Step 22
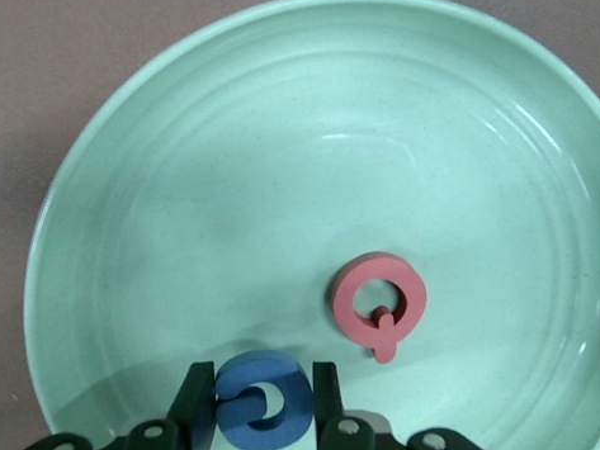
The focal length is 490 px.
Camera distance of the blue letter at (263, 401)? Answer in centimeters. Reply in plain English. Approximately 15.2 centimetres.
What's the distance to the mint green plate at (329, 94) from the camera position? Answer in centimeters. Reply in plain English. Roughly 15.8 centimetres.
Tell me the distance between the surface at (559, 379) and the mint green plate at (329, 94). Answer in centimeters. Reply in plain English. My estimate is 13.3 centimetres.
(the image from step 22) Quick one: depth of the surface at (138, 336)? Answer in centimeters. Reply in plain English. About 16.8 centimetres from the camera.
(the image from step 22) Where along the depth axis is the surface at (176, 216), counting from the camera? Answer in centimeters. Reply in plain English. The surface at (176, 216) sits about 16.2 centimetres away.
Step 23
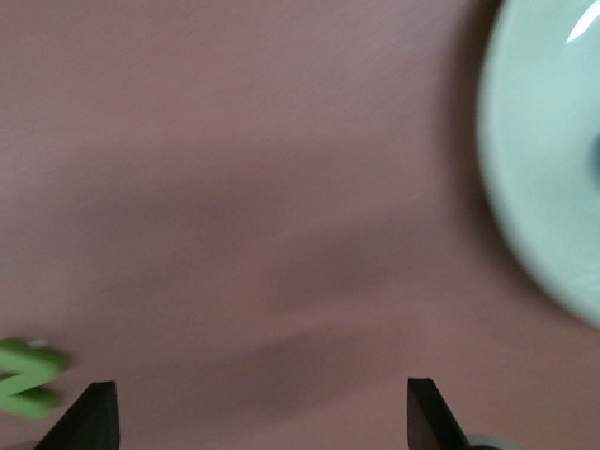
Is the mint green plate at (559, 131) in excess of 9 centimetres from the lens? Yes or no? Yes.
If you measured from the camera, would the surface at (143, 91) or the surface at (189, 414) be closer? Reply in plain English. The surface at (143, 91), I think.
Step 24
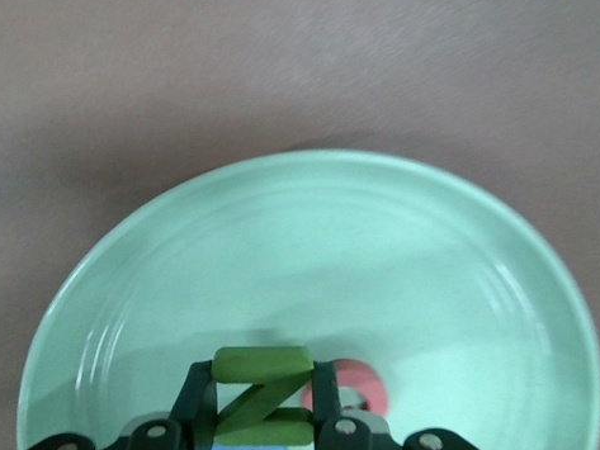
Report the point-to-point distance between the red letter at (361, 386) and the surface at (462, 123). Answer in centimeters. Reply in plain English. About 10.3 centimetres, straight-line.
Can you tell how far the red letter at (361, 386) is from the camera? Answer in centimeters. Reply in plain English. Maybe 18.4 centimetres.
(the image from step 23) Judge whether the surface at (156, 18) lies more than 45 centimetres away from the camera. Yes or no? No.
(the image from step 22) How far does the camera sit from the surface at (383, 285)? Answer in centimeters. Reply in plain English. Depth: 17.5 centimetres.
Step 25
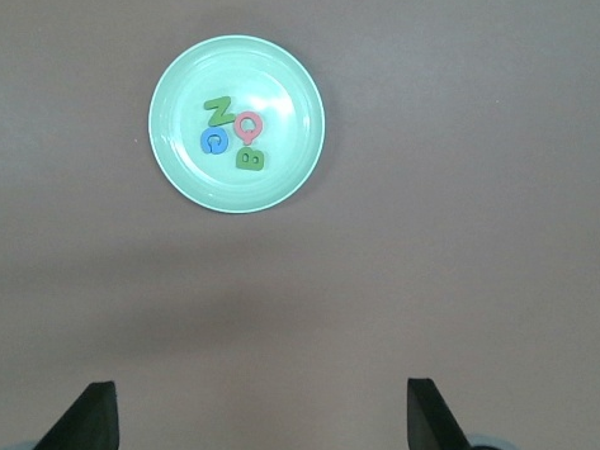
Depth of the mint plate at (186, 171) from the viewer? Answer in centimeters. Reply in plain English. About 57.0 centimetres.
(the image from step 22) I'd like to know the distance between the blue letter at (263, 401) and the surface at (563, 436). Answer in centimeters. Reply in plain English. I'd say 11.2 centimetres.
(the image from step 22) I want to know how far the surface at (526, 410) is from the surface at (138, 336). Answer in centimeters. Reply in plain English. Roughly 14.5 centimetres.
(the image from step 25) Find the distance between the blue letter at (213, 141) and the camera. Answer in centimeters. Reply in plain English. The depth is 57.1 centimetres.
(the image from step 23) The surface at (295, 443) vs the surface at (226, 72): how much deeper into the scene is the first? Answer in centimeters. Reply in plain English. About 4.0 centimetres.
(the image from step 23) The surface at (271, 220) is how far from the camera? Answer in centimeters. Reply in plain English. About 21.4 centimetres.
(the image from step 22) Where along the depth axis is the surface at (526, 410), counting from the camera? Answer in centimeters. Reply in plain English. I'd say 18.7 centimetres.
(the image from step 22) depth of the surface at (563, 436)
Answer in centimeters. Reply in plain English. Somewhere near 17.9 centimetres.
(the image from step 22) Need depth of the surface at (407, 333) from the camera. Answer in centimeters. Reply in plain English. The depth is 17.5 centimetres.
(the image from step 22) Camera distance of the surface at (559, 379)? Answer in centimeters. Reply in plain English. Its depth is about 18.2 centimetres.
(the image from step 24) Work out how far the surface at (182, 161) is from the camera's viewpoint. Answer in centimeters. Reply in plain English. The depth is 16.9 centimetres.
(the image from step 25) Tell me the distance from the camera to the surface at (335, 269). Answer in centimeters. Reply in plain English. Estimated at 60.2 centimetres.
